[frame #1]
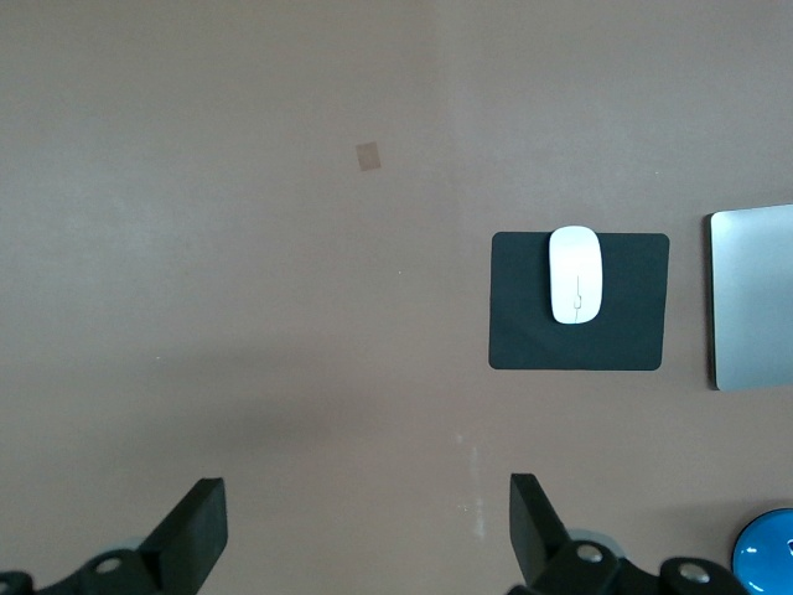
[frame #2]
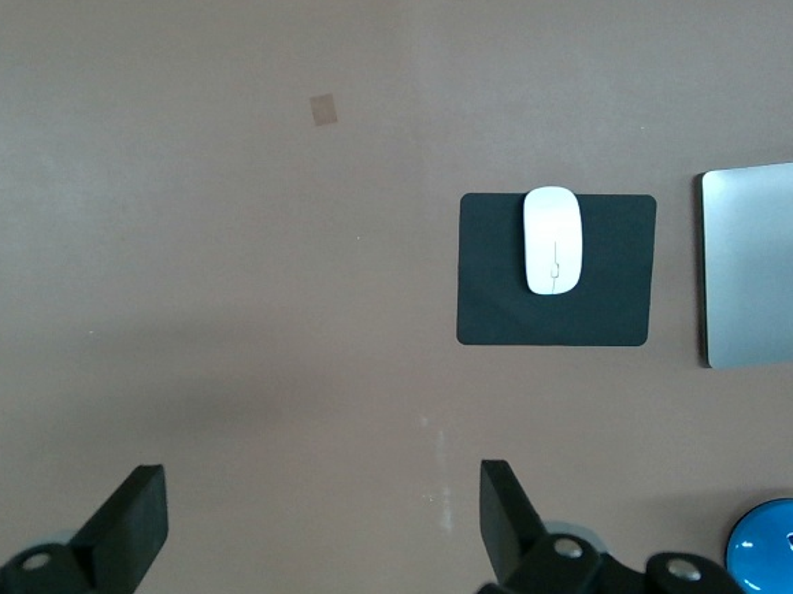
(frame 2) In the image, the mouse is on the right.
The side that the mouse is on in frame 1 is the right.
